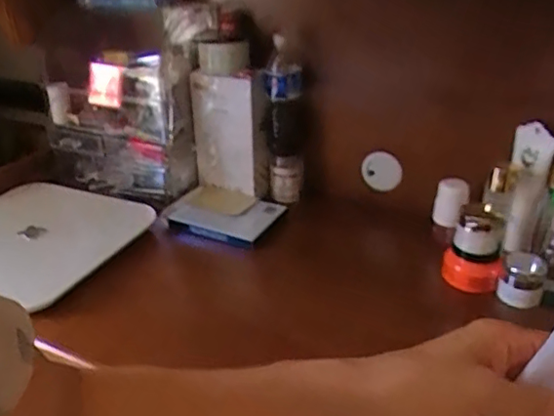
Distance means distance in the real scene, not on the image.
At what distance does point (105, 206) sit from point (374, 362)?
2.979 feet

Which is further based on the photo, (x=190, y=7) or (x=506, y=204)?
(x=190, y=7)

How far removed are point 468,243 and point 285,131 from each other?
0.408m

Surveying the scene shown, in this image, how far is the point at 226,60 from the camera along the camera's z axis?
103.6cm

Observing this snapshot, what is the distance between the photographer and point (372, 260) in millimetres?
1139

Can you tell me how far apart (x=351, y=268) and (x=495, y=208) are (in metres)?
0.307

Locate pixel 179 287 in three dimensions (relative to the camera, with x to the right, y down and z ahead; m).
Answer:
(-0.180, 0.147, 1.055)

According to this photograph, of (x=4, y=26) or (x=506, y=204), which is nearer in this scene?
(x=506, y=204)

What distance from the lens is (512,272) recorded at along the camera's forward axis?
86.4cm

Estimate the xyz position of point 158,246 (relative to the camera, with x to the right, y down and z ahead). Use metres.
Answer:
(-0.224, 0.073, 1.074)

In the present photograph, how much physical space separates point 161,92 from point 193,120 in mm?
102

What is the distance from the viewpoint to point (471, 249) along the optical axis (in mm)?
878

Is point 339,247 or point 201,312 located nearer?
point 201,312

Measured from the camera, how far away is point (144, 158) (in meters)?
1.099

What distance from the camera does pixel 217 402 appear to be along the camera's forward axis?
33.5cm

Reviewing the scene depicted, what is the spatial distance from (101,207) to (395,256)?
0.582 metres

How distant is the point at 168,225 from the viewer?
107.0 centimetres

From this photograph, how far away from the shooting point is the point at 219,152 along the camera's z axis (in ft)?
3.784

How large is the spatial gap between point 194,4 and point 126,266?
0.525 metres

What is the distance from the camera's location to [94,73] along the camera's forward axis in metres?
1.146

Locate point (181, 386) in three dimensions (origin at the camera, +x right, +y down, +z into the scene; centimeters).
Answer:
(-5.8, 10.8, 34.7)
